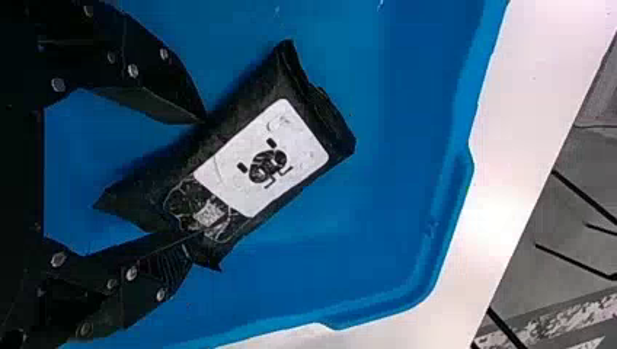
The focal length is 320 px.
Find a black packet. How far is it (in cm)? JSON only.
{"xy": [211, 189], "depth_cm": 18.6}
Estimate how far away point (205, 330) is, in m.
0.20
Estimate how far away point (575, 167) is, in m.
1.62
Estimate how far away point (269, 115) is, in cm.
17.5
